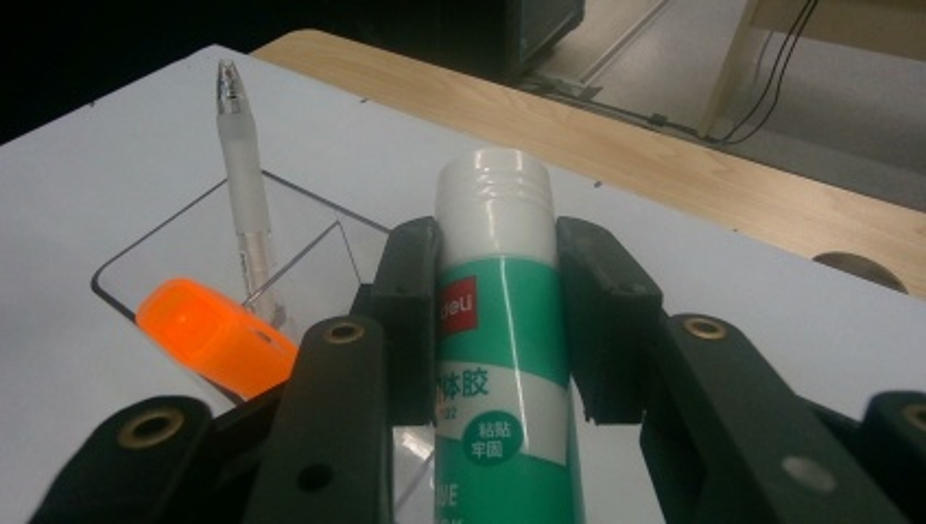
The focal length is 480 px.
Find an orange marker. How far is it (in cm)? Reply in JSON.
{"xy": [223, 343], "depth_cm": 9.8}
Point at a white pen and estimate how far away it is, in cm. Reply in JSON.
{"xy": [232, 118], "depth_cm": 14.8}
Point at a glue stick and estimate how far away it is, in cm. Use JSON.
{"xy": [503, 468], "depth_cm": 7.1}
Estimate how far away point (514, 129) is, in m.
0.380
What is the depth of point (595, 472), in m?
0.190
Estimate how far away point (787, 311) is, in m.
0.234
